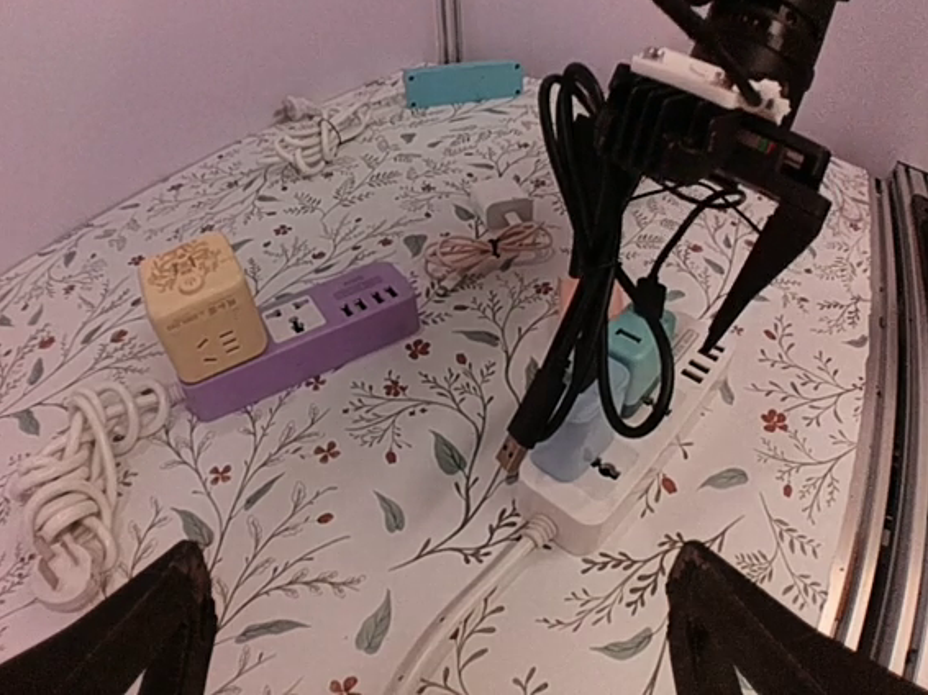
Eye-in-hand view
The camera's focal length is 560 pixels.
If you subtract the horizontal image position of the light blue plug at (582, 440) from that of the purple power strip at (356, 313), measured from the left edge, is the result positive?
no
To put a marker next to the white power strip at (586, 507) on the side nearest the purple power strip at (356, 313), should it go on the left or right of the white power strip at (586, 507) in the photo?
left
For 'the gripper does not have the white power strip at (586, 507) on its ___ side' to be inaccurate in the camera view, which word goes in the blank, left or right?
right
In top-left-origin pixel coordinates, would checking whether the y of the light blue plug at (582, 440) is below the y of the purple power strip at (356, 313) numerically return true?
no
If the purple power strip at (356, 313) and the white power strip at (586, 507) were slid sideways until both sat on one line of sight from the camera, which would block the view of the other, the purple power strip at (356, 313) or the white power strip at (586, 507)?
the white power strip
